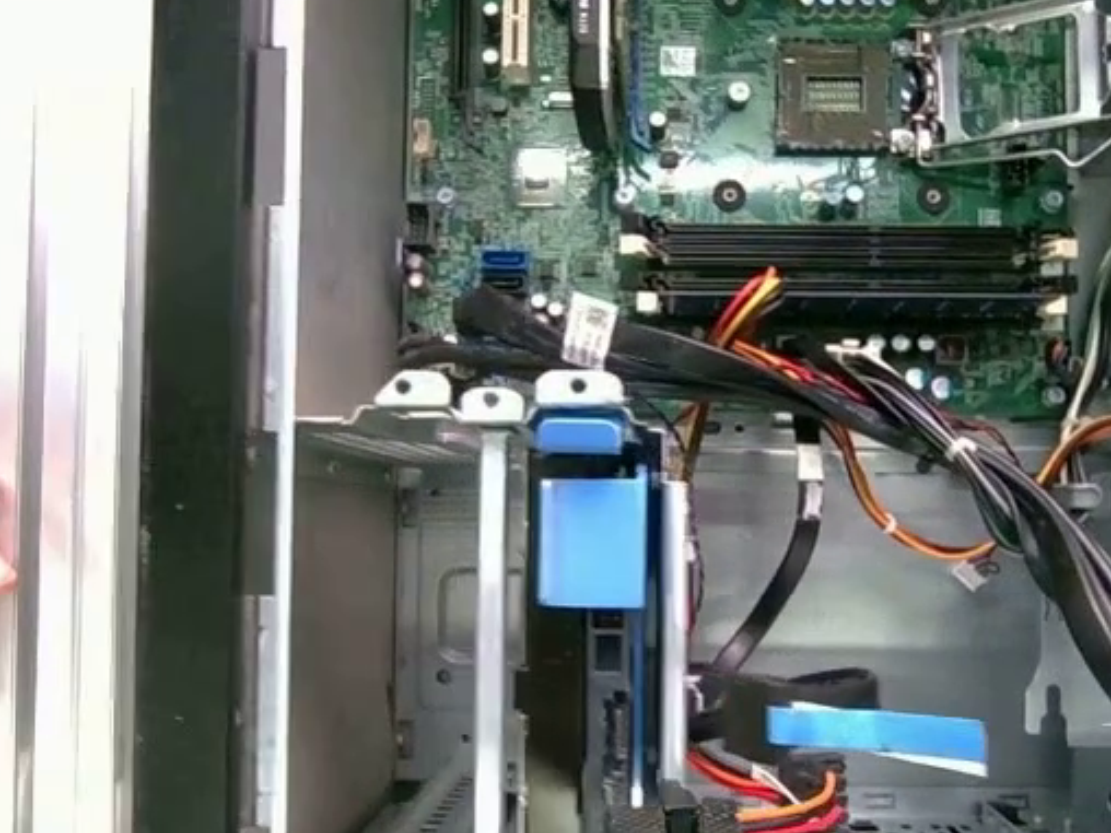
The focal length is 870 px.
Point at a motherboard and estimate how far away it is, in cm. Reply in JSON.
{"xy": [637, 138], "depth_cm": 30.7}
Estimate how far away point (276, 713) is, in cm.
16.7
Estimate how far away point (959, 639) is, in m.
0.330
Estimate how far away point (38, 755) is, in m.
0.337
